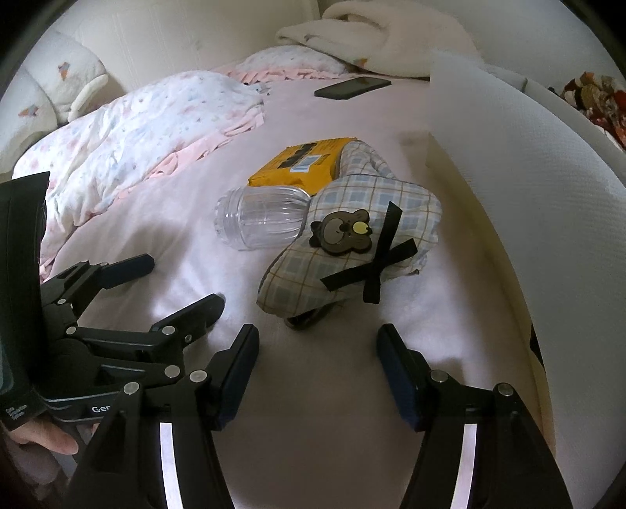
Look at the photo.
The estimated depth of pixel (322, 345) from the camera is 5 inches.
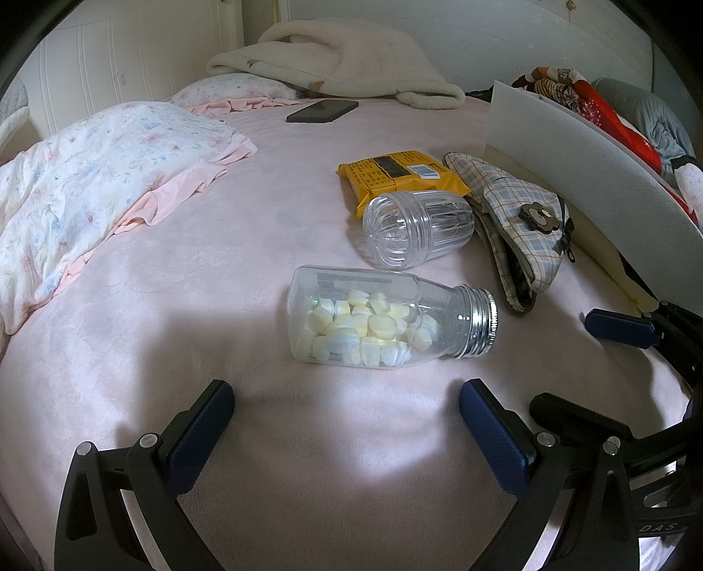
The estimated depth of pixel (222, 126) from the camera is 11 inches.
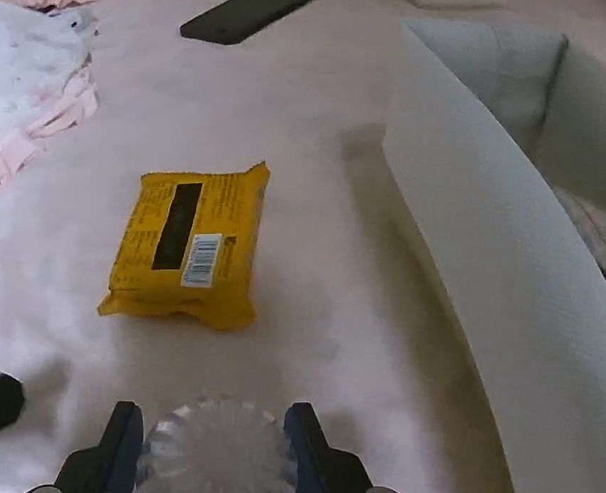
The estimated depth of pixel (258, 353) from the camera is 7 inches.
